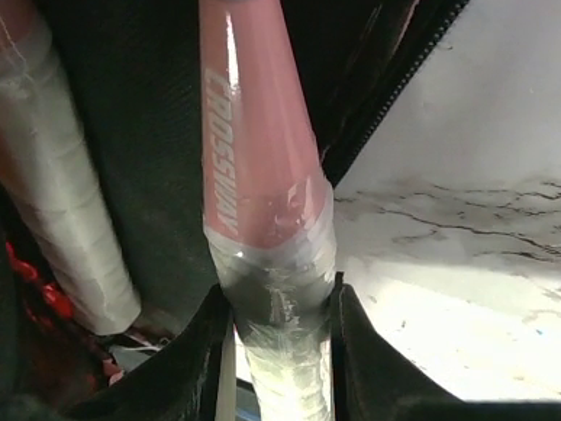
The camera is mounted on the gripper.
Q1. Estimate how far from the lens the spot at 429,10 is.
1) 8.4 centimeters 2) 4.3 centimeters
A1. 1) 8.4 centimeters

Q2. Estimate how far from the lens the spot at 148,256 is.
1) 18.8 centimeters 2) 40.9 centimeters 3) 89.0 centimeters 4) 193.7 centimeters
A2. 1) 18.8 centimeters

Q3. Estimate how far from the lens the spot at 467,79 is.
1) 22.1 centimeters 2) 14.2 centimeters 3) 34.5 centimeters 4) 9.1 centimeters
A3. 4) 9.1 centimeters

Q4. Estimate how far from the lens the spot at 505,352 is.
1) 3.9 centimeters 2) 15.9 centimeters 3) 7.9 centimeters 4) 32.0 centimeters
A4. 2) 15.9 centimeters

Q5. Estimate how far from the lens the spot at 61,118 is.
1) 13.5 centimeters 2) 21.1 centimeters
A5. 1) 13.5 centimeters

